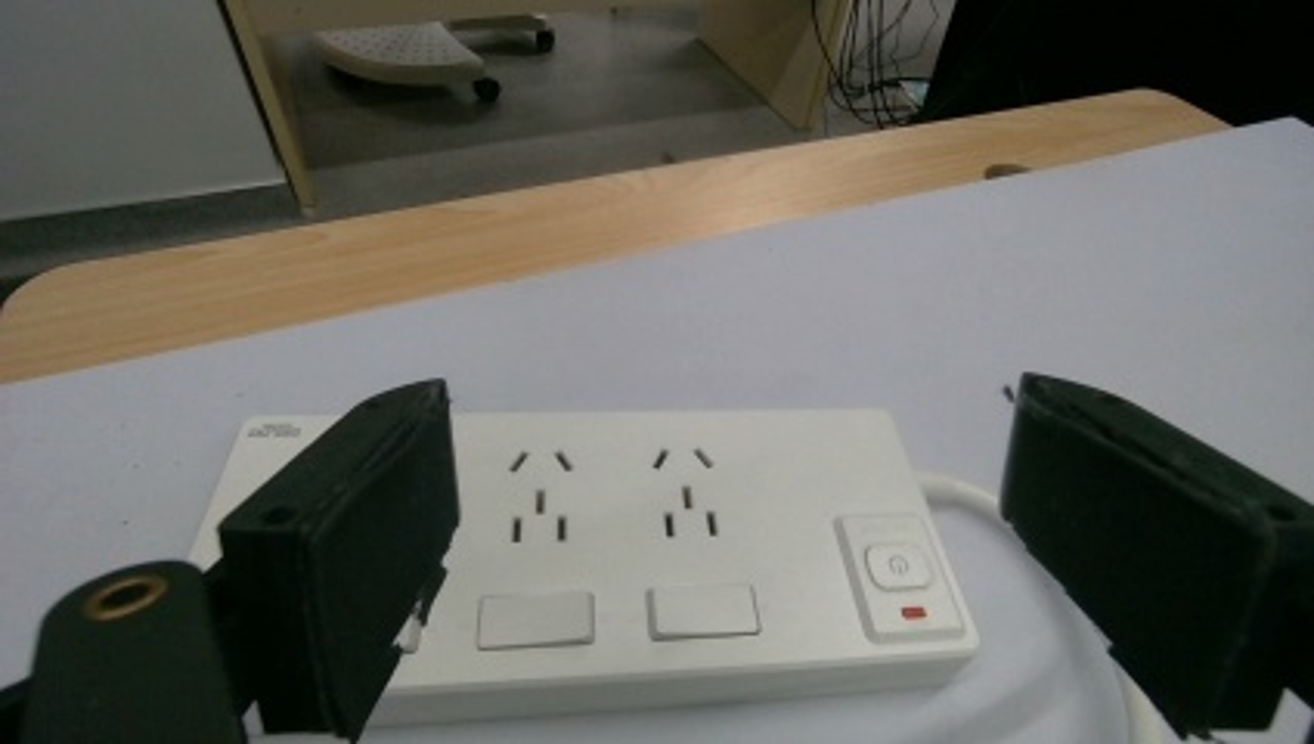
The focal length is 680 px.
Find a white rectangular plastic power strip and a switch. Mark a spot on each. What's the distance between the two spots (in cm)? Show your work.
White rectangular plastic power strip: pixel (695, 559), depth ≈ 19.1 cm
Switch: pixel (528, 621), depth ≈ 17.4 cm
Offset in the image plane ≈ 4.6 cm
Depth offset = 19.1 - 17.4 = 1.7 cm
Distance = sqrt(offset in the image plane^2 + depth offset^2) = sqrt(4.6^2 + 1.7^2) = 4.9 cm
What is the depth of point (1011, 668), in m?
0.204
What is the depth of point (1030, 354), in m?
0.300
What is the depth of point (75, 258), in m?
1.132
